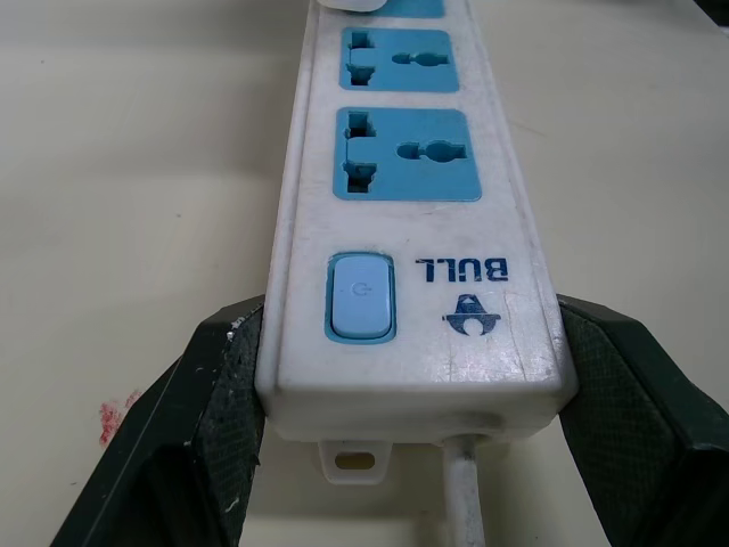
The blue switch has a width of 0.013 m.
In camera coordinates, the blue switch has a depth of 0.083 m.
